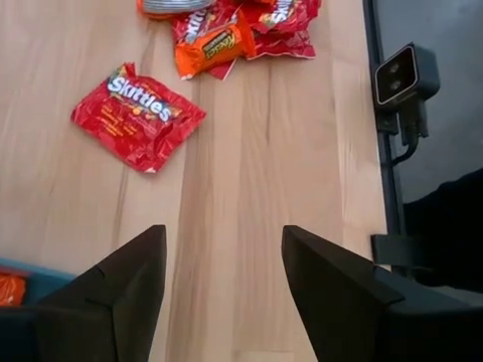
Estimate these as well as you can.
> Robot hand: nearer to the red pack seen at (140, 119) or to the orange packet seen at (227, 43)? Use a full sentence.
Between the orange packet seen at (227, 43) and the red pack seen at (140, 119), the end-of-arm tool is nearest to the red pack.
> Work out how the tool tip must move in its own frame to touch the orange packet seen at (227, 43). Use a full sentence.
The hand-frame displacement from the fingertips to the orange packet seen at (227, 43) is 0.5 inches right, 2.9 inches up and 8.5 inches forward.
